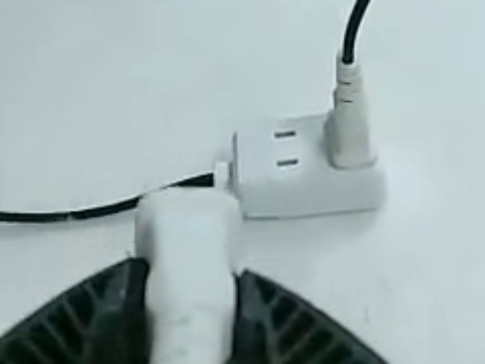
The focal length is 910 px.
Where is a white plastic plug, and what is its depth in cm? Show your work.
Pixel: (186, 228)
Edge pixels: (147, 312), (234, 312)
Span in pixels = 234 - 147 = 87 px
Physical span ≈ 1.2 cm
Distance = focal length × physical span / span in pixels = 910 × 1.2 / 87 = 12.6 cm
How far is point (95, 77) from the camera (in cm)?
36.0
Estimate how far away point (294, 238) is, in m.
0.296
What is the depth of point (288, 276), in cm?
28.8
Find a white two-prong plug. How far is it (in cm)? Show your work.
Pixel: (298, 167)
Edge pixels: (232, 162), (370, 131)
Span in pixels = √((370 - 232)² + (162 - 131)²) = 141 px
Physical span ≈ 4.6 cm
Distance = focal length × physical span / span in pixels = 910 × 4.6 / 141 = 29.7 cm
